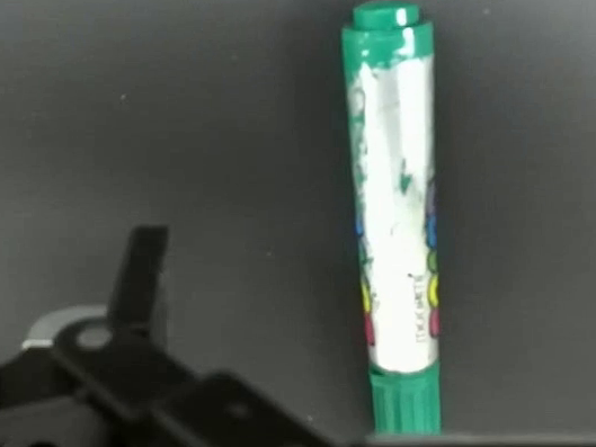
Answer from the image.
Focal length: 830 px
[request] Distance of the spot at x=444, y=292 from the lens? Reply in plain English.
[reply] In camera coordinates, the spot at x=444, y=292 has a depth of 21.5 cm.
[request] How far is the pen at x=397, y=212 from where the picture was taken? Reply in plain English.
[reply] Seen from the camera, the pen at x=397, y=212 lies at a depth of 18.8 cm.
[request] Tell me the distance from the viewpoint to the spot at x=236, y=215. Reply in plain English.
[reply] The distance between the lens and the spot at x=236, y=215 is 20.5 cm.
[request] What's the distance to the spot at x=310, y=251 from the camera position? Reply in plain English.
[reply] From where the picture was taken, the spot at x=310, y=251 is about 21.0 cm away.
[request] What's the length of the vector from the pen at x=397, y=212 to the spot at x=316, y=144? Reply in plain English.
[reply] A straight line from the pen at x=397, y=212 to the spot at x=316, y=144 would be 2.7 cm long.
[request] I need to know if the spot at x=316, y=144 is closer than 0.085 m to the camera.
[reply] Nope
